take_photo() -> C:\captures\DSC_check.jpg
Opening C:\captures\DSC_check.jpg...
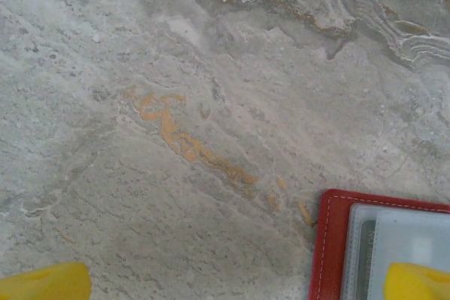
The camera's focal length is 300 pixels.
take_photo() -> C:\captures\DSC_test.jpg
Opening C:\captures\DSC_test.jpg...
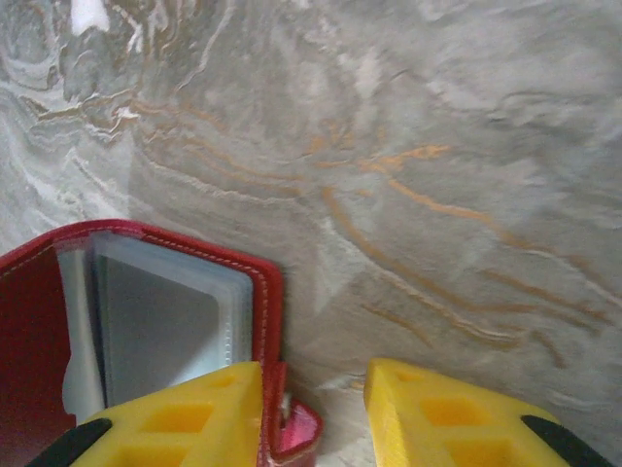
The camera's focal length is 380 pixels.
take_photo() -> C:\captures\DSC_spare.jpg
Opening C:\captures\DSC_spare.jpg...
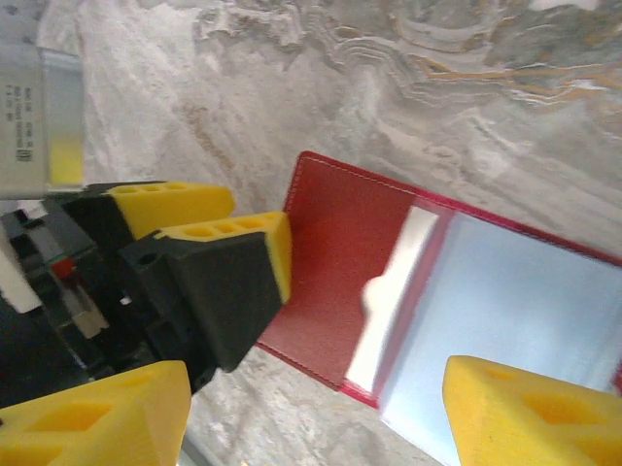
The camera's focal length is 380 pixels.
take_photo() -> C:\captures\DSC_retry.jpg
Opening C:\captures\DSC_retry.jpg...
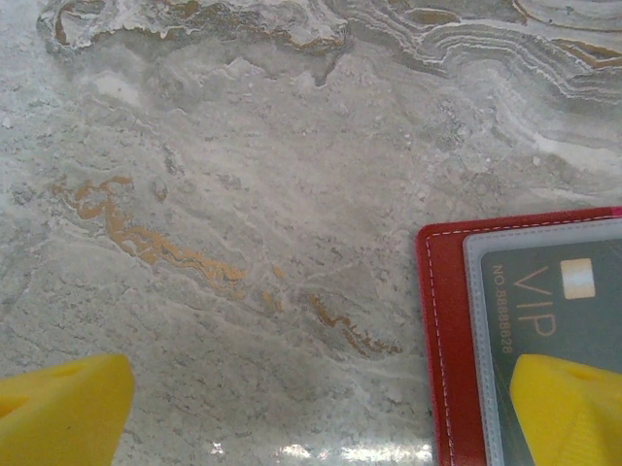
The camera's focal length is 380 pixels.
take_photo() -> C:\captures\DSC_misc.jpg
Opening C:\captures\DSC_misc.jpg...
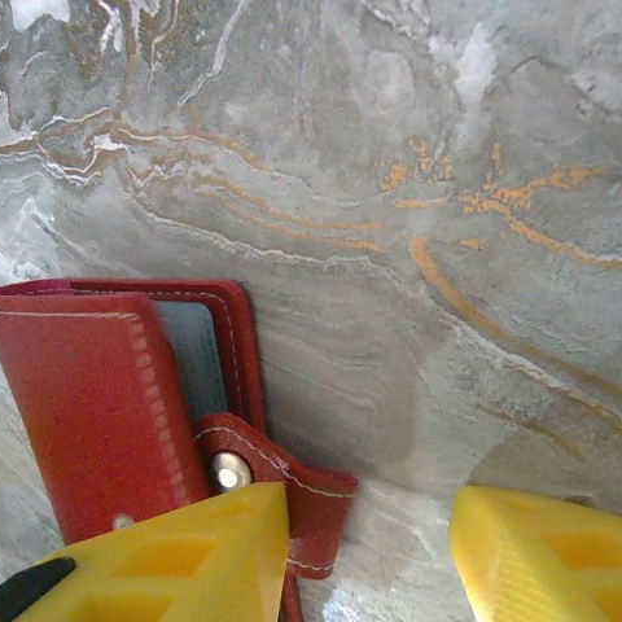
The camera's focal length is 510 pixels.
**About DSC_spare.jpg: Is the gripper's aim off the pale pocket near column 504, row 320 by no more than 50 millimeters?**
no

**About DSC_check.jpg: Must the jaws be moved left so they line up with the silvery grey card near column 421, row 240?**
no

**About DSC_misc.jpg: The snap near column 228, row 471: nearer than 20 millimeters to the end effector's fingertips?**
no

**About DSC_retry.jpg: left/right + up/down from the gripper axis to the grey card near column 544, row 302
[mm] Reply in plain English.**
That's 65 millimeters right and 6 millimeters up.

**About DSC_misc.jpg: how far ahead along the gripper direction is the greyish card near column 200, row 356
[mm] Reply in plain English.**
About 18 millimeters.

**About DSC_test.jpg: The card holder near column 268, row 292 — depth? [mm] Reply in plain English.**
102 millimeters.

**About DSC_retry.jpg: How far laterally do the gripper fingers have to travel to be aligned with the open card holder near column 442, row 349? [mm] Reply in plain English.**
Around 36 millimeters right.

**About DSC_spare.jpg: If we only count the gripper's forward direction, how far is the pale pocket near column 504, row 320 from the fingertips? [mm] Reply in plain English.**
Around 52 millimeters forward.

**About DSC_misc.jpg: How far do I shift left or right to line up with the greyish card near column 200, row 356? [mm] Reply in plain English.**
Estimate: 36 millimeters left.

